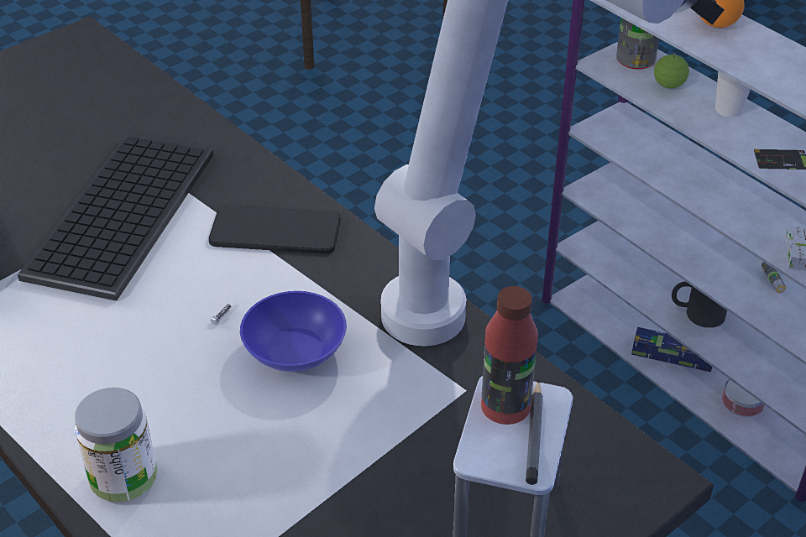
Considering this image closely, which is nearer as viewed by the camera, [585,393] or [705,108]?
[585,393]

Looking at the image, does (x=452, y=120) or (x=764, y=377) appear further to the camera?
(x=764, y=377)

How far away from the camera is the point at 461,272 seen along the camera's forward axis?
2.773 meters

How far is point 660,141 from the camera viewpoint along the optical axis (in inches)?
93.29

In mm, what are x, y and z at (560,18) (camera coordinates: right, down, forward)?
(460, -733, 3598)

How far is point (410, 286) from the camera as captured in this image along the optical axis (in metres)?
1.382

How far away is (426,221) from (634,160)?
1123 millimetres

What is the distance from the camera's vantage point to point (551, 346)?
2.598 m

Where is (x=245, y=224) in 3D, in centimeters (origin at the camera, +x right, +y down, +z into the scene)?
(-20.0, -5.6, 156.4)

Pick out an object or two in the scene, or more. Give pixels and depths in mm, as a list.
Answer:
- jar [115,444]: 1191 mm
- keyboard [117,217]: 1560 mm

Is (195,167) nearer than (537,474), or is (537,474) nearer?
(537,474)

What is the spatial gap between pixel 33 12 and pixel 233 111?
0.820m

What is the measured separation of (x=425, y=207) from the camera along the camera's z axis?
4.253 ft

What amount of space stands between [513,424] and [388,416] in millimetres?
218

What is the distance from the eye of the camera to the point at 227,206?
1.590 metres

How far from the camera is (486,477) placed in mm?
1106

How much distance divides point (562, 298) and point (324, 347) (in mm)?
1370

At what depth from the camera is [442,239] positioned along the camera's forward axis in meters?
1.316
